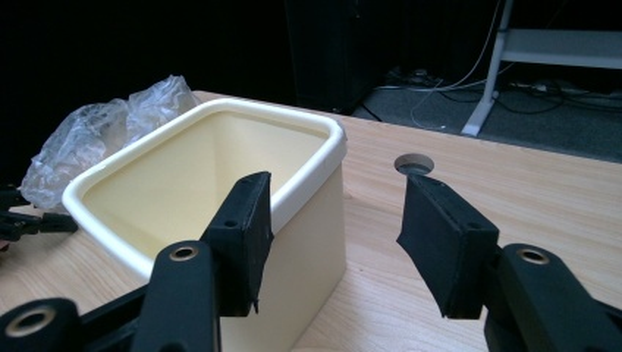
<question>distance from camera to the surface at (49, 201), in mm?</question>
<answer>297 mm</answer>
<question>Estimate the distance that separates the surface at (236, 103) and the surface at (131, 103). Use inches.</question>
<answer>5 in</answer>
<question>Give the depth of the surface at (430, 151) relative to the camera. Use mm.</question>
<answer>431 mm</answer>
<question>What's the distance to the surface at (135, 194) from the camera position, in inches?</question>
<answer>10 in</answer>
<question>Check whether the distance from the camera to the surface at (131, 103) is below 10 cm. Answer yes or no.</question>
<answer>no</answer>
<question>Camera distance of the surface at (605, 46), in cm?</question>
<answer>137 cm</answer>
